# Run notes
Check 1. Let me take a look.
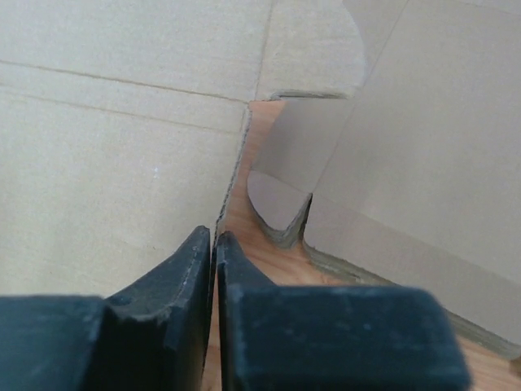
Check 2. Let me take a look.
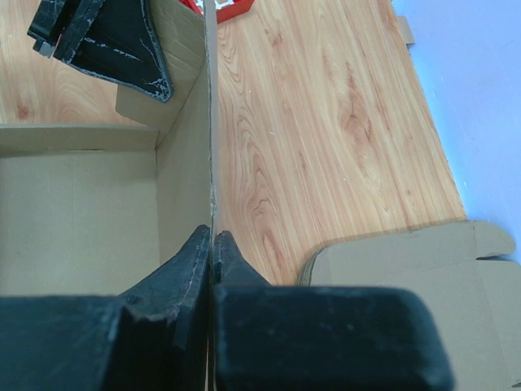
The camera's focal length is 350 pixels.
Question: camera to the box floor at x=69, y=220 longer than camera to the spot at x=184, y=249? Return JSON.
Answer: {"result": true}

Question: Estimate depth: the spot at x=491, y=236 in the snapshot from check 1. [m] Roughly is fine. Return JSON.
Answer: {"result_m": 0.29}

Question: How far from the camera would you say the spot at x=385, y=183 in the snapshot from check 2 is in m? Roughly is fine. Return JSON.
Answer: {"result_m": 0.54}

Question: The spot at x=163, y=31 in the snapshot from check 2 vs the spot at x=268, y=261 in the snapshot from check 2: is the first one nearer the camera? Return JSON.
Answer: {"result": true}

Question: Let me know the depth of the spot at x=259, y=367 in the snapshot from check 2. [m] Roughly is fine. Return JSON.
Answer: {"result_m": 0.03}

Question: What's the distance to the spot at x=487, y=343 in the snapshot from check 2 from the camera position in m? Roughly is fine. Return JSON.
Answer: {"result_m": 0.53}

